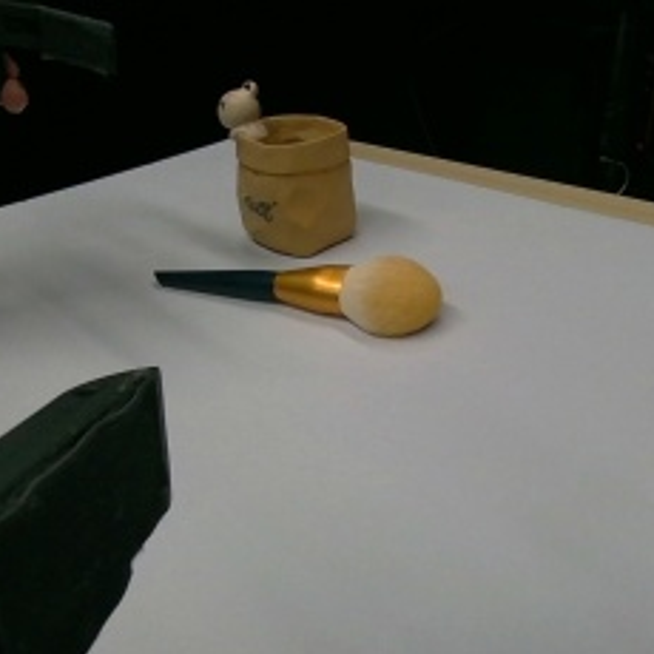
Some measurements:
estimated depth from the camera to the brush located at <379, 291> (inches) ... 12.6
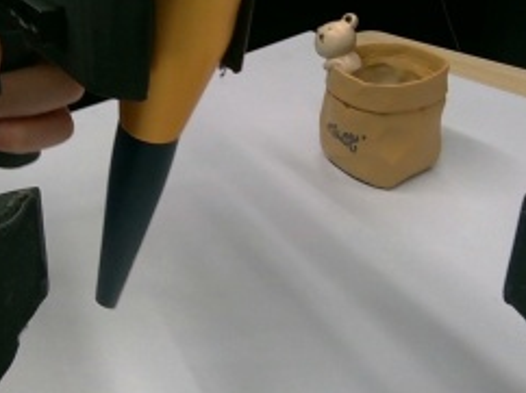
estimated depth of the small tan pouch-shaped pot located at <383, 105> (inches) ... 11.3
